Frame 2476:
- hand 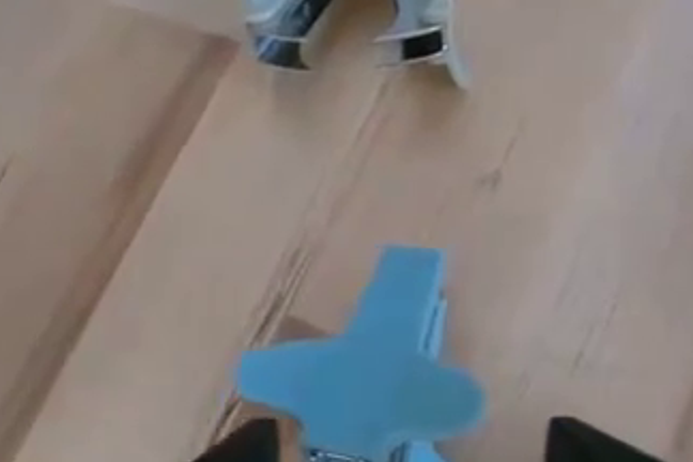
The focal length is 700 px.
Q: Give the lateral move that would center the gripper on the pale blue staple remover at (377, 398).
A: 0.8 cm left
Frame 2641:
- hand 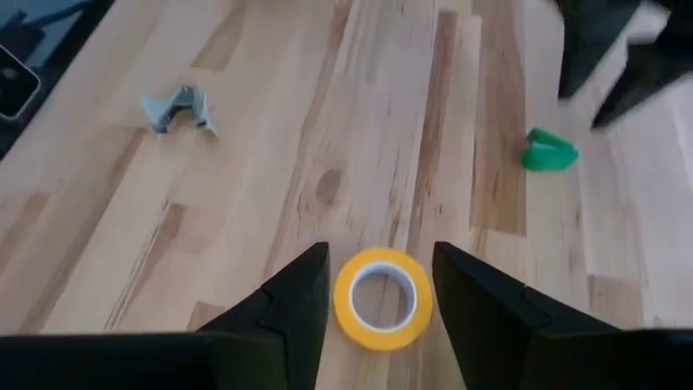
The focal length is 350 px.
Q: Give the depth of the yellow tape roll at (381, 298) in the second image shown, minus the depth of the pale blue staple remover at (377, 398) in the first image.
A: 13.4 cm
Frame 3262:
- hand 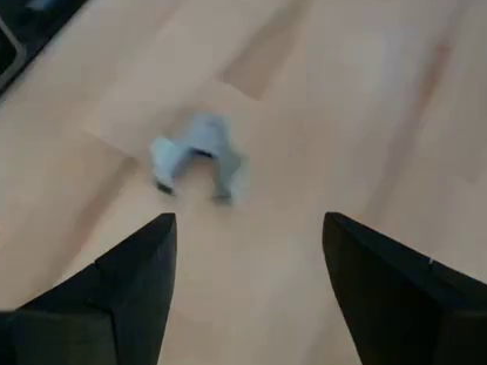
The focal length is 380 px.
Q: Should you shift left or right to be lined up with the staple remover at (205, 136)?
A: left
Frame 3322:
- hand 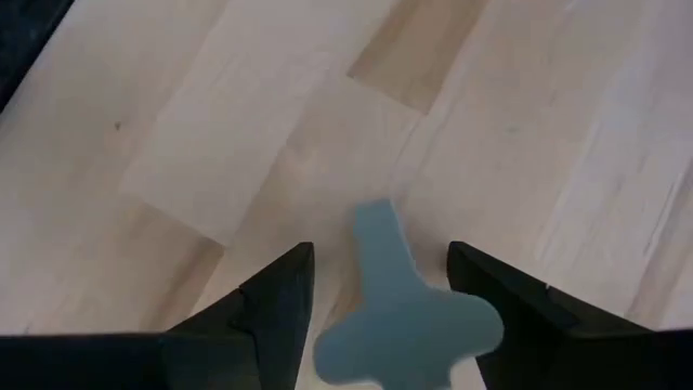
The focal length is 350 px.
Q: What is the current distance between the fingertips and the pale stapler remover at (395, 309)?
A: ~3.9 cm
